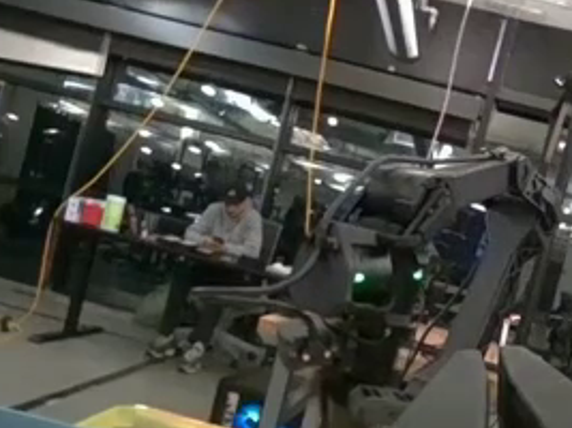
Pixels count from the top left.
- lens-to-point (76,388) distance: 3.56 m
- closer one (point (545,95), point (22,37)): point (545,95)
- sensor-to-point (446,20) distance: 4.59 m
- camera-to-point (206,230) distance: 4.33 m
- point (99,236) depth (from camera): 4.34 m
